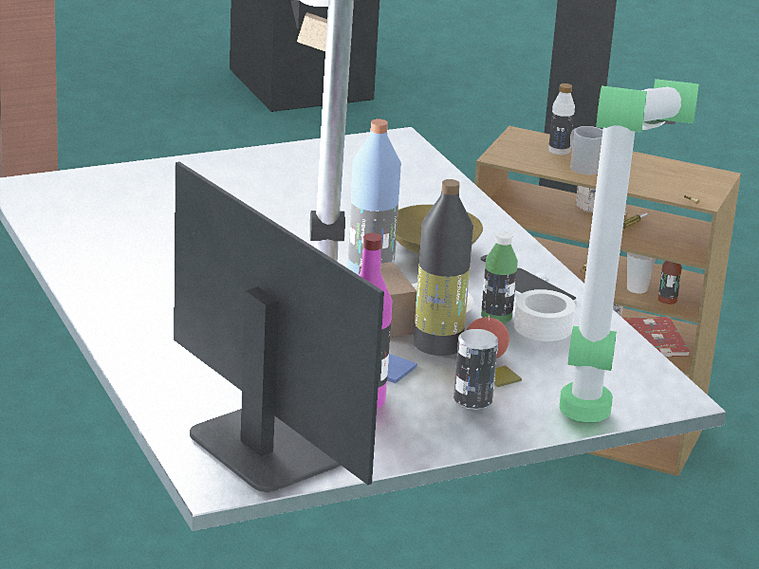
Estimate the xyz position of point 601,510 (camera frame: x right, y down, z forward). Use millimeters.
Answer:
(527, 535, 4804)

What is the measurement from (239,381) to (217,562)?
1378mm

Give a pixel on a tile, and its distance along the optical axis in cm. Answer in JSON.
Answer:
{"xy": [505, 376], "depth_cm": 347.1}

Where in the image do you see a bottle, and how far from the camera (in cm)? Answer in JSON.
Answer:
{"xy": [500, 279], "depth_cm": 361.2}

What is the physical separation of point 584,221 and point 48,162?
185.2cm

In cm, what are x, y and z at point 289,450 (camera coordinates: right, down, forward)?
(-14.2, 26.4, 321.4)

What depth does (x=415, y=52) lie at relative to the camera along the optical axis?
24.345 ft

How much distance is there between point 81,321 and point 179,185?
1.484ft

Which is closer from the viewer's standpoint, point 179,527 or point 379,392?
point 379,392

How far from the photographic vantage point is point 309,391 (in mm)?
3083

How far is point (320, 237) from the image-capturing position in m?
3.574

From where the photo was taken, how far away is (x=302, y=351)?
120.94 inches

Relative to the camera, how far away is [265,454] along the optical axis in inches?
125.99

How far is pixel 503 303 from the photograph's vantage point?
11.928ft

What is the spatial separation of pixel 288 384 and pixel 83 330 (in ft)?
1.864

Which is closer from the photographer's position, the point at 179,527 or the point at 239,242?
the point at 239,242

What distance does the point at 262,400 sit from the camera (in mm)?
3149

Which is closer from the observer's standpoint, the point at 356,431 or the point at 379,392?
the point at 356,431

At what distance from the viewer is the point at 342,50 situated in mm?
3365
